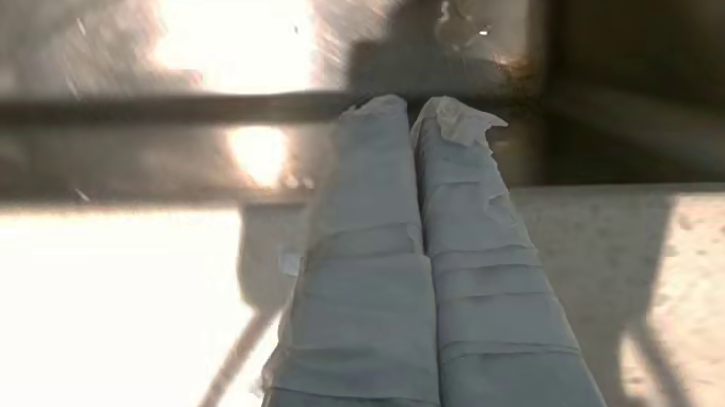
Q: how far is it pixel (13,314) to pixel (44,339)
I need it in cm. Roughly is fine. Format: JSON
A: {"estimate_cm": 1}
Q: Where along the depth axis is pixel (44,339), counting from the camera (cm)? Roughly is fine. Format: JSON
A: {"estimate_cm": 20}
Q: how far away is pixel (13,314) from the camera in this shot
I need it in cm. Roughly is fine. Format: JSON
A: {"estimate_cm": 19}
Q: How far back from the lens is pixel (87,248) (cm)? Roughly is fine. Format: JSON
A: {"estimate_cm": 19}
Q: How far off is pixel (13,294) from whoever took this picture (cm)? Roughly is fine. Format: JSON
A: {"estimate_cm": 19}
